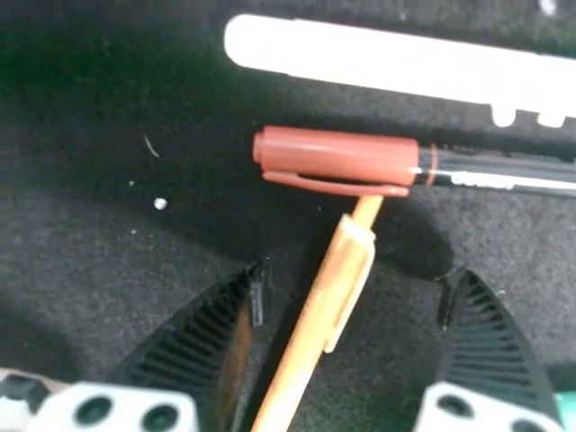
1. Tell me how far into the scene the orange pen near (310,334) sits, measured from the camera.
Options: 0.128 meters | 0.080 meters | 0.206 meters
0.128 meters
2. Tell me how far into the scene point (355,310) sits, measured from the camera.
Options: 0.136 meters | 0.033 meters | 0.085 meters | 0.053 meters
0.136 meters
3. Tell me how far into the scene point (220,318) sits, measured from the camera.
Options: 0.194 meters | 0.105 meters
0.105 meters
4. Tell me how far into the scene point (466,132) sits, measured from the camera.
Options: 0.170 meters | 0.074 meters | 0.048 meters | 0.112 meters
0.112 meters
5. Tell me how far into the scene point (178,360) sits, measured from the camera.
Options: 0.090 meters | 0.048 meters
0.090 meters
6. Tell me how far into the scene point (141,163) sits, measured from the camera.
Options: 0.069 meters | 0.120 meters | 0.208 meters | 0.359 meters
0.120 meters
